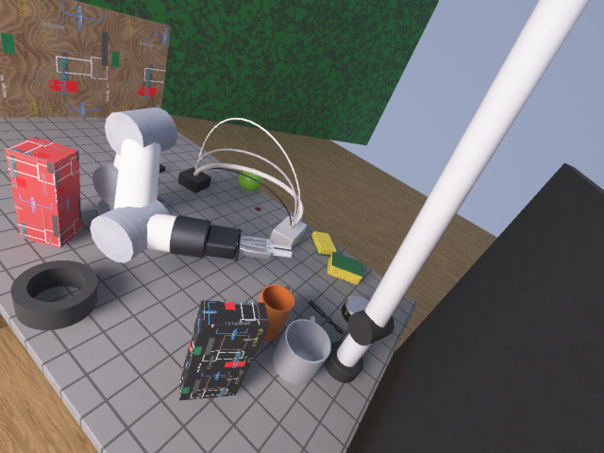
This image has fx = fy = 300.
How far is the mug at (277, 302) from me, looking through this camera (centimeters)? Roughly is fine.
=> 65 cm
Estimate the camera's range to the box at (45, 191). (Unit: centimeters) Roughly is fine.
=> 55 cm
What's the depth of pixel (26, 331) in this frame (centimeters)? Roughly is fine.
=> 48 cm
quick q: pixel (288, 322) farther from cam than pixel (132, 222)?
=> yes
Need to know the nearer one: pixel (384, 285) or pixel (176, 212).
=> pixel (384, 285)
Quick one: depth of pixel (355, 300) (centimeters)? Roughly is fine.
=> 76 cm
